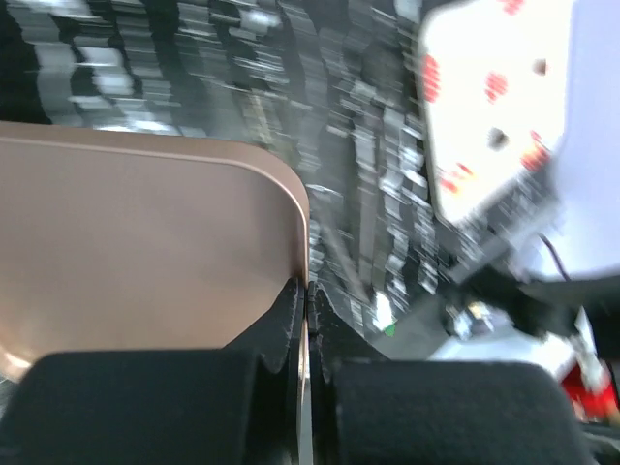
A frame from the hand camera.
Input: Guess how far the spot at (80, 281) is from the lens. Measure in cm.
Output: roughly 16.3 centimeters
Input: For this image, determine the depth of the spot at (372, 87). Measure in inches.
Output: roughly 15.1 inches
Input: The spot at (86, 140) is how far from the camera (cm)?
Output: roughly 11.5 centimeters
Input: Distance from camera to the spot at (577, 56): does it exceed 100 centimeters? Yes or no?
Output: no
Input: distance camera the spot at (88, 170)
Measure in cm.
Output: roughly 12.5 centimeters
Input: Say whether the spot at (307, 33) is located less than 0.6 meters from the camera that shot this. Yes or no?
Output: yes
